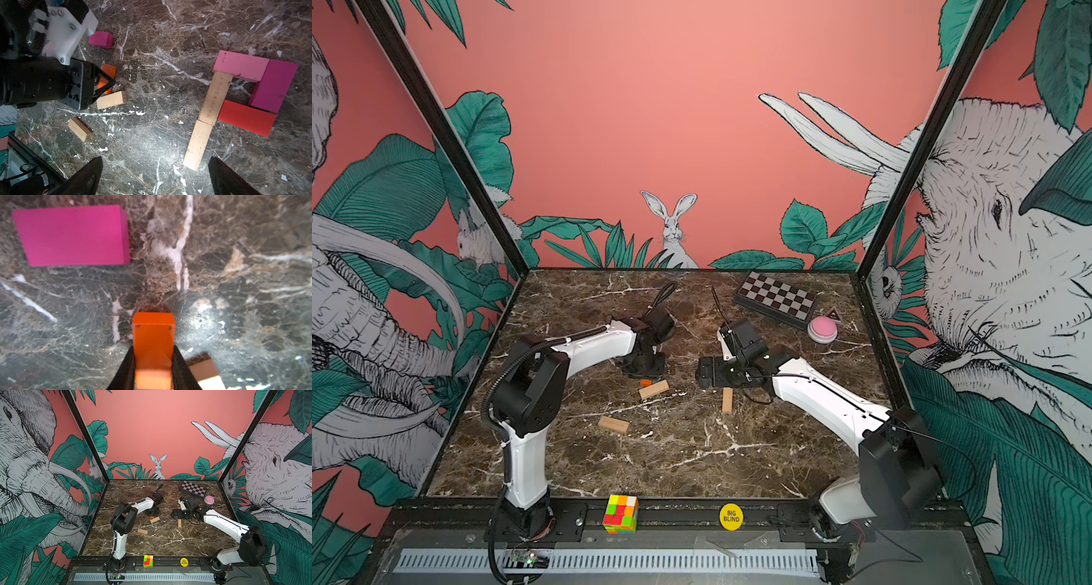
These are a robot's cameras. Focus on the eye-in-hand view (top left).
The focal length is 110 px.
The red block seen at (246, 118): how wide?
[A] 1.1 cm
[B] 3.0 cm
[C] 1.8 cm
[B] 3.0 cm
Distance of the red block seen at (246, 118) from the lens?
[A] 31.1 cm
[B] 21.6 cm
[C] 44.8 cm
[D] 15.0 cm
[D] 15.0 cm
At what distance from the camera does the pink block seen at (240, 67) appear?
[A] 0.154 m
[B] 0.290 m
[A] 0.154 m
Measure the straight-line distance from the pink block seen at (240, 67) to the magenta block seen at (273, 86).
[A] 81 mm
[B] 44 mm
[B] 44 mm
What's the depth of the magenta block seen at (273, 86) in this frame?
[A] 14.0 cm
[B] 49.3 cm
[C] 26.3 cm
[A] 14.0 cm
